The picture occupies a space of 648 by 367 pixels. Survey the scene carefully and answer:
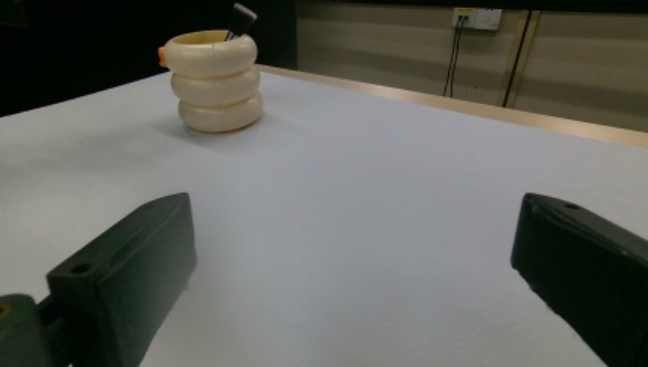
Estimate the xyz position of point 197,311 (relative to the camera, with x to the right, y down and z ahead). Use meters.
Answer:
(-0.073, 0.074, 0.191)

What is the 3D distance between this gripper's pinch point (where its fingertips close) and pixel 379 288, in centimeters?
10.7

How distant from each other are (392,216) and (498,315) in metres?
0.098

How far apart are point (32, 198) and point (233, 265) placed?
0.706ft

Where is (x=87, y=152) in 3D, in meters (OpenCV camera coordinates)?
(-0.259, -0.033, 0.362)

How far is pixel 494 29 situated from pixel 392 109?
1112mm

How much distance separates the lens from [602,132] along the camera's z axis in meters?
0.405

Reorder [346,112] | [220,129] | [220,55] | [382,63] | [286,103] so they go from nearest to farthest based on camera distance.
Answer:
[220,55]
[220,129]
[346,112]
[286,103]
[382,63]

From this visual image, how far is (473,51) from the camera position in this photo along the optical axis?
52.45 inches

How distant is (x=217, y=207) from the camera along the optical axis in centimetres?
27.1

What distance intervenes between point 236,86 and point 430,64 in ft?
4.179

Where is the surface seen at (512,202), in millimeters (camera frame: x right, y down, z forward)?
(151, 16, 263)

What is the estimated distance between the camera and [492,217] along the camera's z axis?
24.9 cm

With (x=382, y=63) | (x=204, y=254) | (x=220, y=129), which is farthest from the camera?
(x=382, y=63)

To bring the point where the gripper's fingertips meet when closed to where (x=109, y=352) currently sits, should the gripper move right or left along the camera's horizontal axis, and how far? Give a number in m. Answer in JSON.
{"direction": "left", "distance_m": 0.048}

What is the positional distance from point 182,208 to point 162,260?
0.014 metres

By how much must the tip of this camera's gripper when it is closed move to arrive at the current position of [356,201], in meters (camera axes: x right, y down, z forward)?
(0.019, 0.009, 0.160)

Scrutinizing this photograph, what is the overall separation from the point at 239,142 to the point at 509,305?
29.1 centimetres

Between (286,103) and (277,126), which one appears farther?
(286,103)

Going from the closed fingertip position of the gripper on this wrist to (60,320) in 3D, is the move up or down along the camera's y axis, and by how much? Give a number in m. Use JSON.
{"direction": "down", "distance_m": 0.017}

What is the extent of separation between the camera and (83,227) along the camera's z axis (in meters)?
0.257

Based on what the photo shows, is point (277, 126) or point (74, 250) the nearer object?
point (74, 250)

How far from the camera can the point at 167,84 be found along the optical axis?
55.6cm

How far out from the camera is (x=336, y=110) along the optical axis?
432 millimetres

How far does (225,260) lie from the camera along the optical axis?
22.3 centimetres

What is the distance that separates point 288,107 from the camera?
1.468 ft

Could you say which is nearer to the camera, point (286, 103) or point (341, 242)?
point (341, 242)
